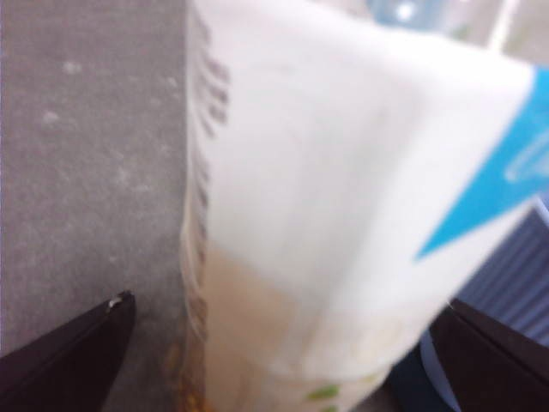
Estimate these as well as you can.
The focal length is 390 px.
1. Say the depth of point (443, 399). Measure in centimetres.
18.0 centimetres.
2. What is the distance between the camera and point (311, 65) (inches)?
I'd estimate 2.6 inches.
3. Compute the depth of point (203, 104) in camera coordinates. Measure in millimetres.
88 millimetres from the camera.
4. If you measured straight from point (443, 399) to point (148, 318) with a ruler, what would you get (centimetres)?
The distance is about 14.3 centimetres.
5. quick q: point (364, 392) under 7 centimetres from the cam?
no
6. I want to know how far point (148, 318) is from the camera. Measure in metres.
0.189 metres.
